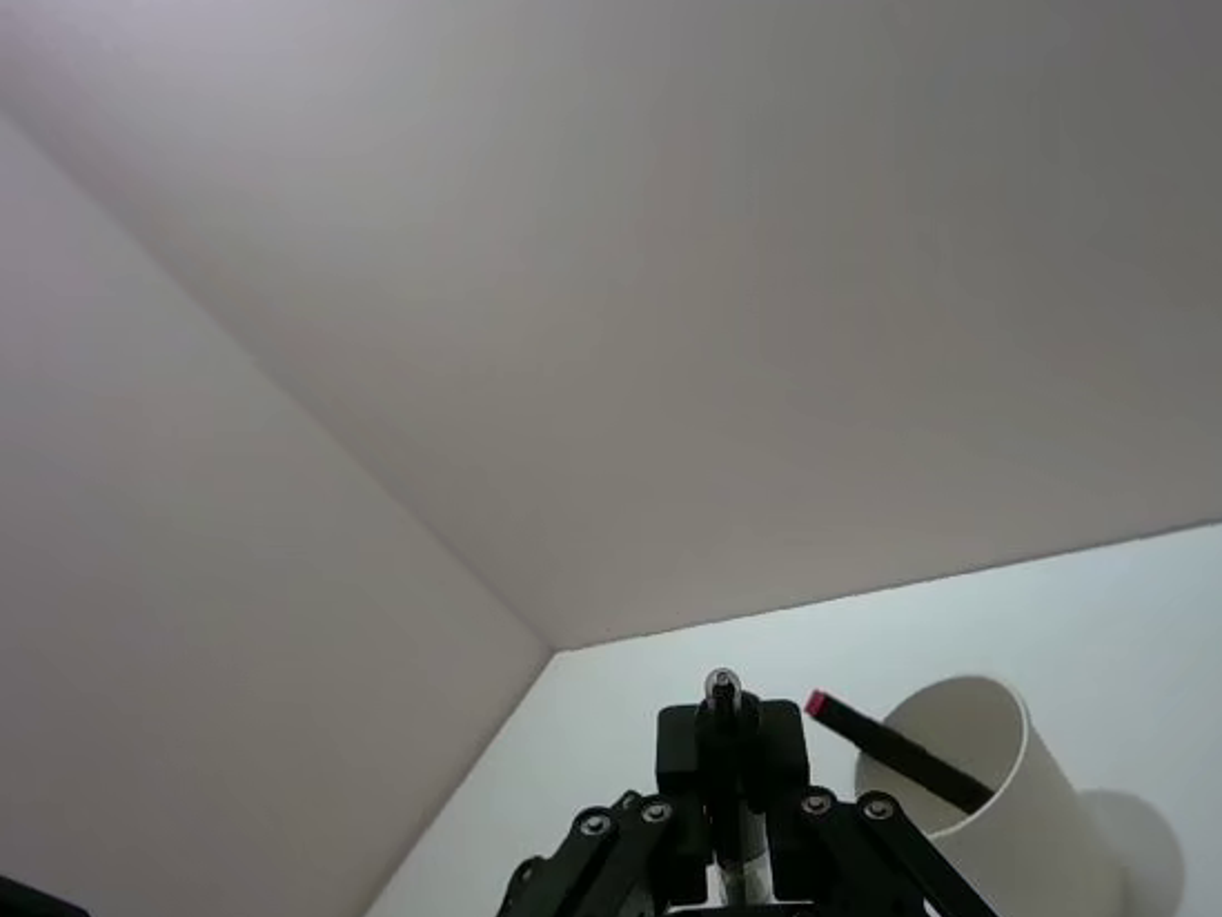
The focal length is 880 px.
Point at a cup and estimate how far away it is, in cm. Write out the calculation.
Position in the image: (1031, 851)
Opposite edges: (898, 708), (1122, 907)
Size in pixels = sqrt((1122 - 898)^2 + (907 - 708)^2) = 300 px
True size: about 13.0 cm
Distance = focal length * true size / size in pixels = 880 * 13.0 / 300 = 38.1 cm
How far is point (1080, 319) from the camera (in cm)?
48.9
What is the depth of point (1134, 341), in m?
0.484
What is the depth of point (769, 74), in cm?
47.6
